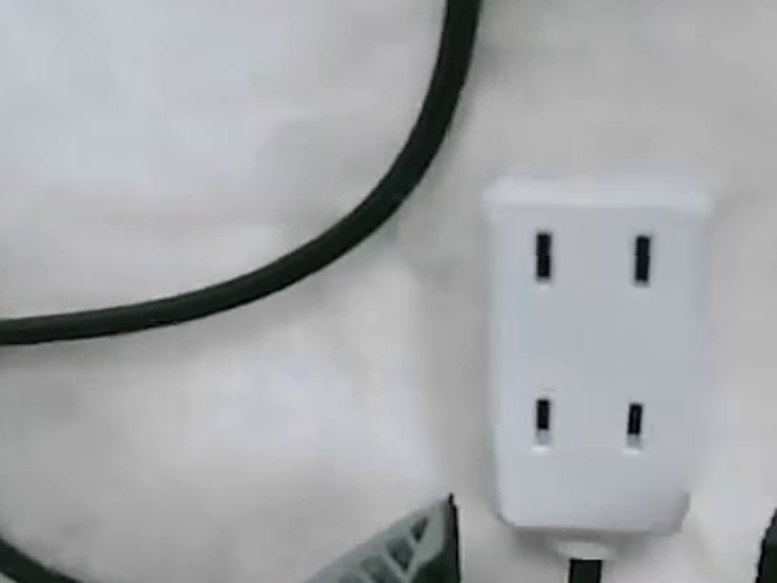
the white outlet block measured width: 1.1 inches
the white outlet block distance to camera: 4.8 inches
